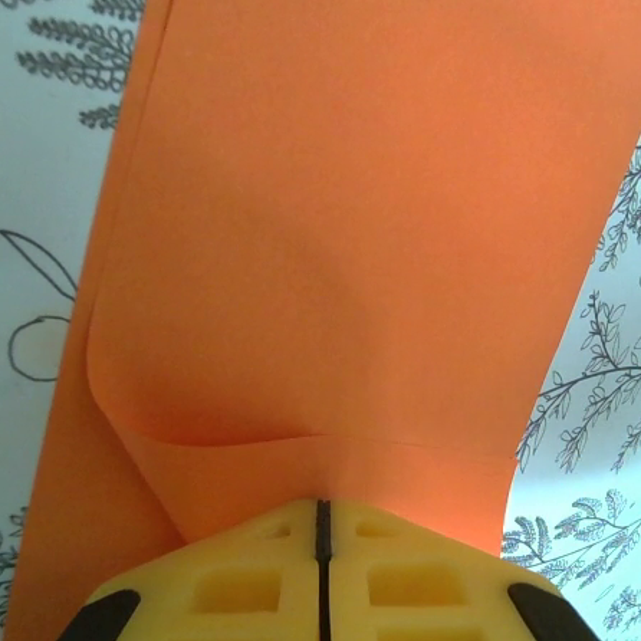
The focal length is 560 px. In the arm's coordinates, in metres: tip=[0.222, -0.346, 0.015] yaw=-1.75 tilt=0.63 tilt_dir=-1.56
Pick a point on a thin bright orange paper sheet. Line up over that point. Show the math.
Thin bright orange paper sheet: pixel (367, 168)
Spot straight below the gripper: (317, 519)
Error right in the image ≈ 0.009 m
Error up in the image ≈ 0.058 m
Image right, in the arm's axes = (cos(yaw), sin(yaw)) = (cos(-1.75), sin(-1.75)) = (-0.178, -0.984)
Image up, in the arm's axes = (-sin(yaw), cos(yaw)) = (0.984, -0.178)
Move = error right * image right + error up * image up = 0.009 * (-0.178, -0.984) + 0.058 * (0.984, -0.178) = (0.055, -0.019) m
Target = tip + move = (0.222, -0.346) + (0.055, -0.019) = (0.277, -0.365) m
Length of the move = sqrt(0.055^2 + (-0.019)^2) = 0.058 m
Lined up before moving (within 0.02 m)? 0.058 >= 0.02, so no
